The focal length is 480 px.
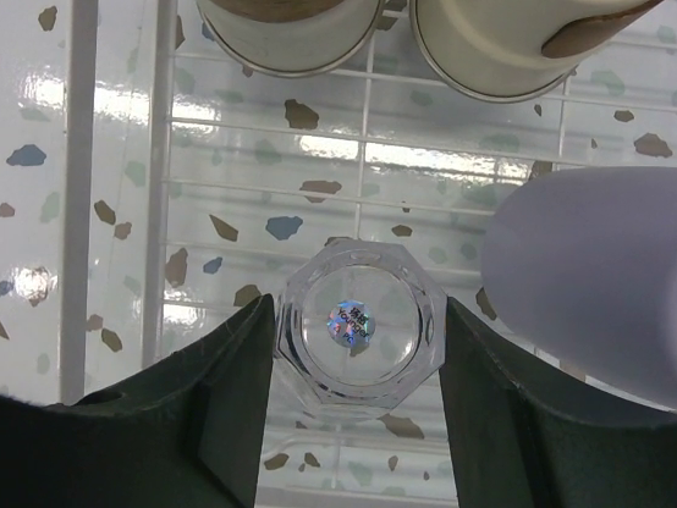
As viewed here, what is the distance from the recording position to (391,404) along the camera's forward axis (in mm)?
138

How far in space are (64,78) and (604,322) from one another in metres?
0.264

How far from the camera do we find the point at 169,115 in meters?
0.246

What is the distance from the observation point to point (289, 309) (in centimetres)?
13.8

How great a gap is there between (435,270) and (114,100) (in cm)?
18.5

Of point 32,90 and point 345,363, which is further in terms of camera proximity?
point 32,90

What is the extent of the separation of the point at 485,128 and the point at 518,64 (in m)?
0.088

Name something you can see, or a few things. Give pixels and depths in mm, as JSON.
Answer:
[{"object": "rack", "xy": [82, 134], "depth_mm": 248}, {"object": "lavender cup", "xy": [620, 281], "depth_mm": 112}]

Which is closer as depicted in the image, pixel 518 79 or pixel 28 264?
pixel 518 79

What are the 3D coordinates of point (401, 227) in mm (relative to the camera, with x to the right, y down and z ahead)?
(33, -14, 248)

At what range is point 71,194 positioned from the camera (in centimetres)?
25.0

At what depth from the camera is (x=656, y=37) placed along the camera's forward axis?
0.780ft

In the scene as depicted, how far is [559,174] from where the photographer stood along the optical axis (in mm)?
179

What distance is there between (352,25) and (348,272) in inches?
3.72

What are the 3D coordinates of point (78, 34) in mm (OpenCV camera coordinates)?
(-130, -110, 243)

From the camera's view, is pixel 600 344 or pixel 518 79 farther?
pixel 518 79

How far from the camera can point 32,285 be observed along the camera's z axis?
25.5cm

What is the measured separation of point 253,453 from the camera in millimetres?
117
